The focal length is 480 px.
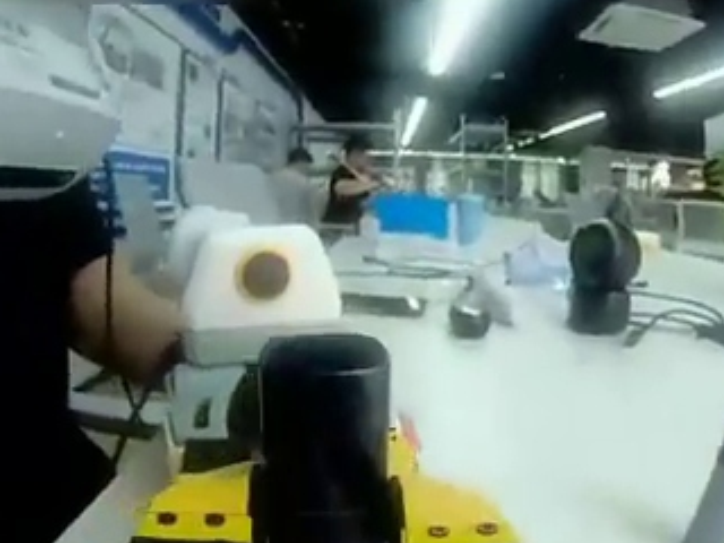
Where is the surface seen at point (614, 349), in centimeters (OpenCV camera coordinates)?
(27.7, 8.9, 47.2)

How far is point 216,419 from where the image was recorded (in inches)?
7.17

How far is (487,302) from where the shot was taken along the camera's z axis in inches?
22.59

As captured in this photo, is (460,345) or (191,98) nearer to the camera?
(460,345)

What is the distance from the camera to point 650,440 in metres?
0.274

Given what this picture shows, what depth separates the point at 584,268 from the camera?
0.535 metres

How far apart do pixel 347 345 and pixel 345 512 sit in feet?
0.127

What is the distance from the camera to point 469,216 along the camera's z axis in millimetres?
1457

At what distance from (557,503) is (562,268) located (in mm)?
620

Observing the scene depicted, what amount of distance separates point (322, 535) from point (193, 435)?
0.322 feet

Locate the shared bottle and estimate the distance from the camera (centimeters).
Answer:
(324, 478), 9.5 centimeters

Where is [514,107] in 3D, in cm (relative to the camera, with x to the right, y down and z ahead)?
(182.6, -192.2, 525.4)

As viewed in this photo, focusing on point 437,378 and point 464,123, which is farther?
point 464,123

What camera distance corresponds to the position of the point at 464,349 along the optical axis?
1.587ft

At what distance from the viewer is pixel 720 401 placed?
31.4 cm

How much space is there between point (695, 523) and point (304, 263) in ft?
0.735

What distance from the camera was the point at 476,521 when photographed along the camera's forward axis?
8.1 cm

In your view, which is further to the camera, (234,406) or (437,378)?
(437,378)
